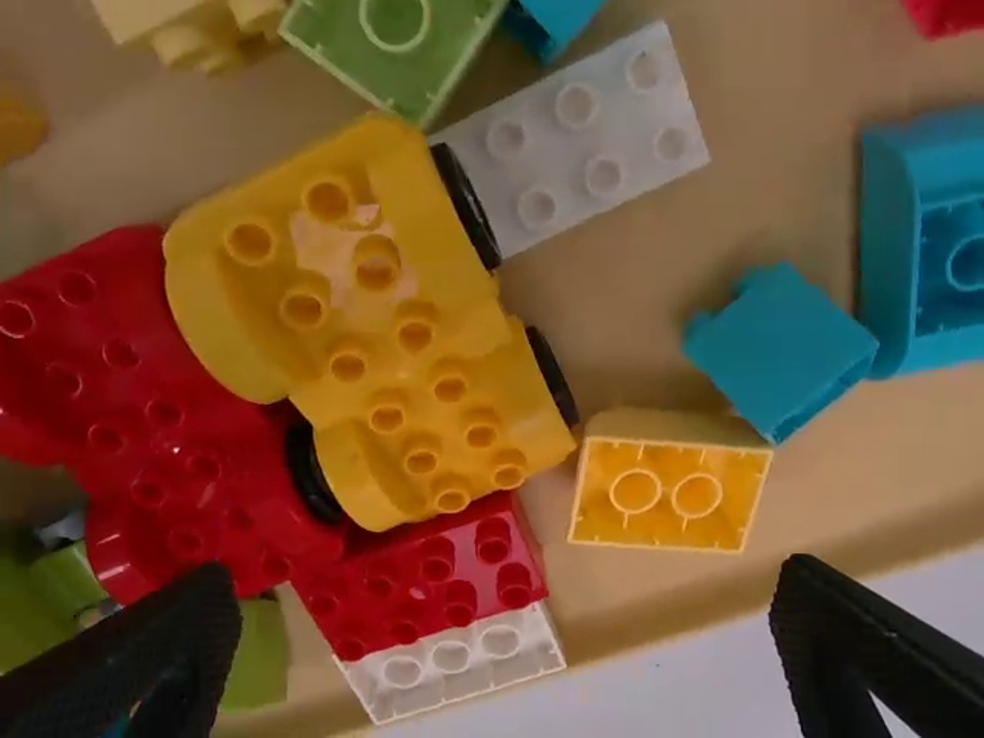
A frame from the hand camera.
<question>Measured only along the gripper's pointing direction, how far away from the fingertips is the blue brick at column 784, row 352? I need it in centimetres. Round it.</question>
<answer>6 cm</answer>
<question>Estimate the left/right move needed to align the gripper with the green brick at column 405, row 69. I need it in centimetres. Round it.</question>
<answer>2 cm to the left</answer>
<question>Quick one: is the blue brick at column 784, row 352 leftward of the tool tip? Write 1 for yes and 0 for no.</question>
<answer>0</answer>
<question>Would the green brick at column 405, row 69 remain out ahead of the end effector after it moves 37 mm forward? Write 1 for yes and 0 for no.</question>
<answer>1</answer>
